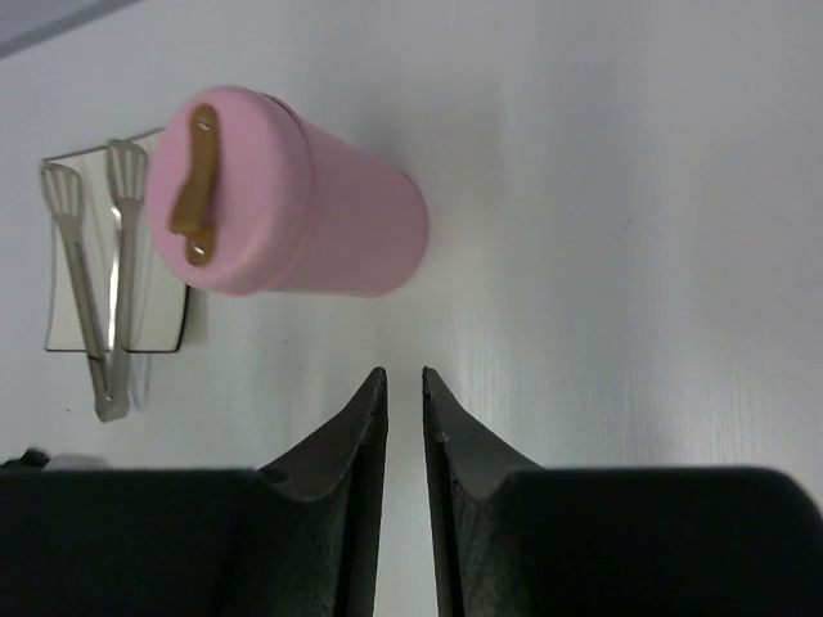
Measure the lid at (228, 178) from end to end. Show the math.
Physical size ≈ 10.4 cm
Edges: (228, 86), (228, 293)
Apparent size = 293 - 86 = 207 px
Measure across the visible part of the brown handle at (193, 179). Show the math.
Physical size ≈ 7.9 cm
Edges: (191, 263), (196, 108)
Apparent size = √((196 - 191)² + (263 - 108)²) = 155 px
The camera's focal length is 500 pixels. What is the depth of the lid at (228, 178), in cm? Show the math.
Depth = focal length · physical size / apparent size = 500 · 10.4 / 207 = 25.1 cm
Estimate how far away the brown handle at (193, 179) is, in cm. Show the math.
Depth = focal length · physical size / apparent size = 500 · 7.9 / 155 = 25.5 cm
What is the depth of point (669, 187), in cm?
30.8
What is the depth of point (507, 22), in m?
0.353
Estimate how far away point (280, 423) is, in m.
0.436
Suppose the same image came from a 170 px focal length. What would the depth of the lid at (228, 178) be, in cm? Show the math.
Depth = focal length · physical size / apparent size = 170 · 10.4 / 207 = 8.5 cm
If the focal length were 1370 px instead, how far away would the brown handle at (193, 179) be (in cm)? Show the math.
Depth = focal length · physical size / apparent size = 1370 · 7.9 / 155 = 69.8 cm
